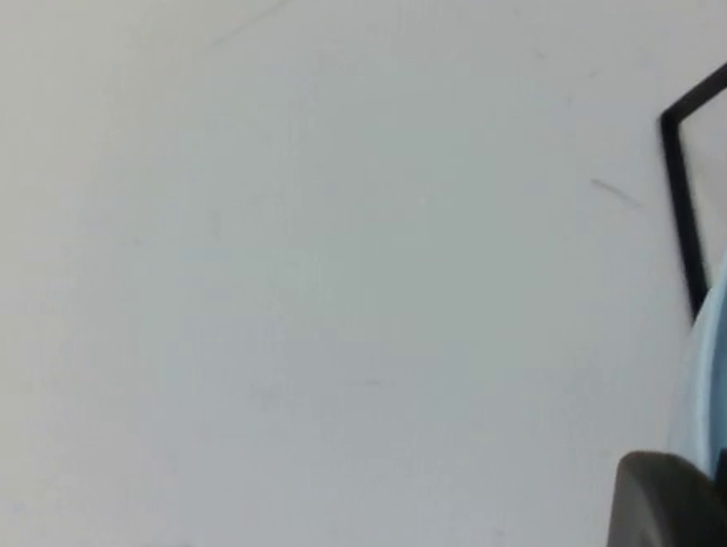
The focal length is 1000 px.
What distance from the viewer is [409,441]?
1.176 feet

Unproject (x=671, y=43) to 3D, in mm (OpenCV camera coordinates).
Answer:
(149, -112, 500)

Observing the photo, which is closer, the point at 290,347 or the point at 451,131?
the point at 290,347

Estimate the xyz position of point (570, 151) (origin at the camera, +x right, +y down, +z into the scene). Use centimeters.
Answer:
(9.1, -5.4, 44.7)

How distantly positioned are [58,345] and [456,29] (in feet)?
0.754

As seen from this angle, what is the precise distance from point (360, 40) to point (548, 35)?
3.93 inches

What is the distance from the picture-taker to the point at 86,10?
369mm

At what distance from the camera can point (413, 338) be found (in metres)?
0.375

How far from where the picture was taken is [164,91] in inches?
14.57

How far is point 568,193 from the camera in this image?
0.437 m

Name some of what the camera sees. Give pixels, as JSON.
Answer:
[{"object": "rack corner wire", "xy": [678, 121]}]

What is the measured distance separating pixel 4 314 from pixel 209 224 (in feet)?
0.259

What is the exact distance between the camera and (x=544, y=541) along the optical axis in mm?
367

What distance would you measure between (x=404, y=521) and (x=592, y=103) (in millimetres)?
219

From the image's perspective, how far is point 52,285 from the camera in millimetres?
324

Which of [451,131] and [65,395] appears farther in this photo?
[451,131]

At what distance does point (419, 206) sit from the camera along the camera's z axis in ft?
1.313

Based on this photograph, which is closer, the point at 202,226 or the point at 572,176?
the point at 202,226
